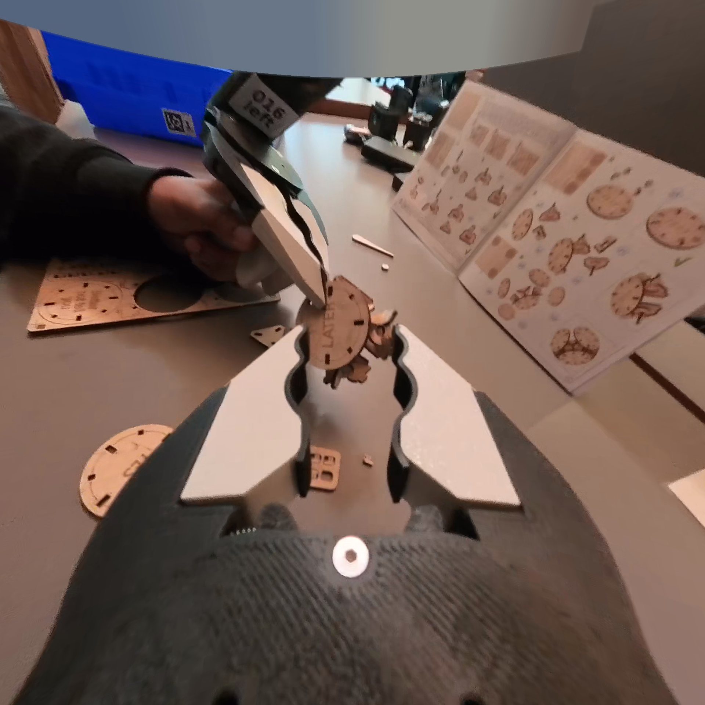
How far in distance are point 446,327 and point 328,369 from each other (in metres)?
0.181

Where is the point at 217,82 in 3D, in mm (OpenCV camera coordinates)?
(-184, -368, 403)

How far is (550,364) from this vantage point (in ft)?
0.949

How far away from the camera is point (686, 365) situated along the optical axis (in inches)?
13.66

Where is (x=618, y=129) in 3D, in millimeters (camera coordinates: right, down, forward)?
(243, -203, 270)

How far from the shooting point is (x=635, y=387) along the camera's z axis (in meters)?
0.305

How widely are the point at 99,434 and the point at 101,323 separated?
9.4 cm

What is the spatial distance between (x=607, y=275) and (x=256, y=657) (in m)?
0.335

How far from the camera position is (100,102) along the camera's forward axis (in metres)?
0.418

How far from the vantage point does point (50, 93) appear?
50.98 inches

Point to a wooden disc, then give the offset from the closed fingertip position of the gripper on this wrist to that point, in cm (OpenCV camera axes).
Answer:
[114,469], offset (-13.6, 8.1, 1.6)

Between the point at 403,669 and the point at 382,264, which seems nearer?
the point at 403,669

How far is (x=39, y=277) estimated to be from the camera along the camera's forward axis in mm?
249

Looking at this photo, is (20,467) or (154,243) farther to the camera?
(154,243)

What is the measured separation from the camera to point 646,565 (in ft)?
0.634

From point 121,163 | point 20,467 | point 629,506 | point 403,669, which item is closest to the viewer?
point 403,669

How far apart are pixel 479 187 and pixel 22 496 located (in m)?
0.465

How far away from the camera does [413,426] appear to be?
0.079m
